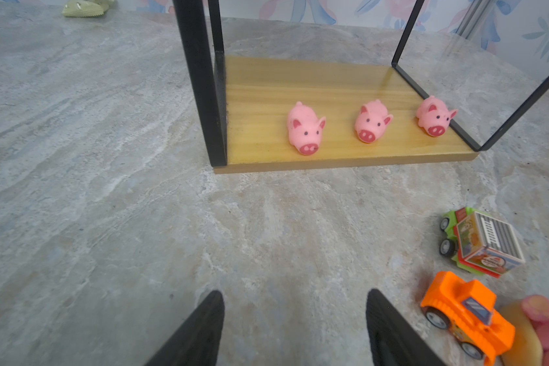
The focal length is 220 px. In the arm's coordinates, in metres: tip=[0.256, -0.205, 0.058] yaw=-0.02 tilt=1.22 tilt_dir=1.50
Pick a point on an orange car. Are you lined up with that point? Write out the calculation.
Orange car: pixel (457, 304)
Spot straight below the gripper: (282, 327)
Gap right in the picture ≈ 0.102 m
Gap up in the picture ≈ 0.009 m
Picture right, in the arm's axes = (cos(yaw), sin(yaw)) = (cos(-0.02), sin(-0.02)) = (1.000, -0.020)
Picture up, in the arm's axes = (-sin(yaw), cos(yaw)) = (0.020, 1.000)
Move = gap right × picture right + gap up × picture up = 0.102 × (1.000, -0.020) + 0.009 × (0.020, 1.000) = (0.102, 0.007) m
Goal = tip + move = (0.256, -0.205) + (0.102, 0.007) = (0.358, -0.198) m
Distance to move = √(0.102² + 0.007²) = 0.102 m
Lined up (within 0.02 m)? 0.102 ≥ 0.02, so no
